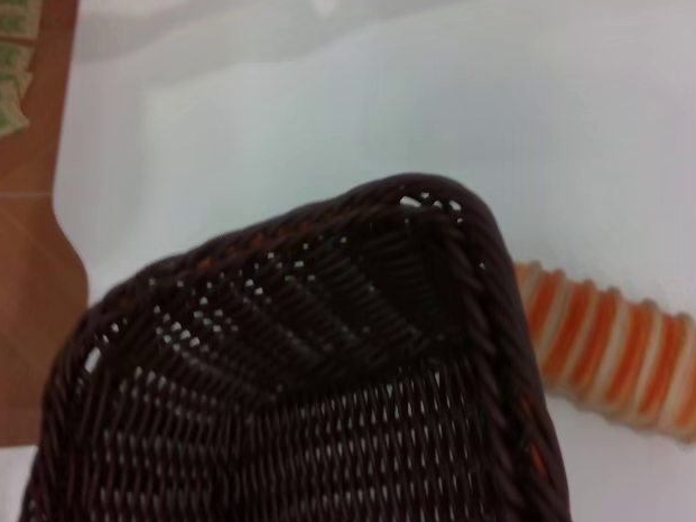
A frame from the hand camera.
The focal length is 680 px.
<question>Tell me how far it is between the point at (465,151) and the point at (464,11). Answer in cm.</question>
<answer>9.7 cm</answer>
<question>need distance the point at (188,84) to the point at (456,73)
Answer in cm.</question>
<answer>16.8 cm</answer>
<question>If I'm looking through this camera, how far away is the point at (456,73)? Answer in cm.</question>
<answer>41.5 cm</answer>
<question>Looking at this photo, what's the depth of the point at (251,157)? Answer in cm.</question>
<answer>41.3 cm</answer>
